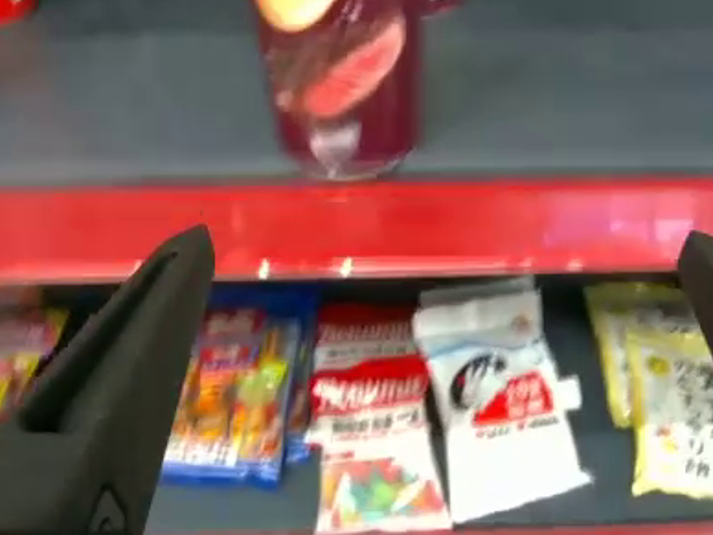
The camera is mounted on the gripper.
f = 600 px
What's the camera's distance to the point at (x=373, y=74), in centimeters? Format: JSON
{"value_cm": 22.7}

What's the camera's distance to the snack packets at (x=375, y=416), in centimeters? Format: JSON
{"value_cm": 60.5}

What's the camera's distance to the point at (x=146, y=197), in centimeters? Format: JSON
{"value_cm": 27.0}

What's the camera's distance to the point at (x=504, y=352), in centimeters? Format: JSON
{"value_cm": 62.9}

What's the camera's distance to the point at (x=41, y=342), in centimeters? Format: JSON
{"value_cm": 73.2}

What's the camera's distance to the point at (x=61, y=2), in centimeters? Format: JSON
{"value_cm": 42.0}

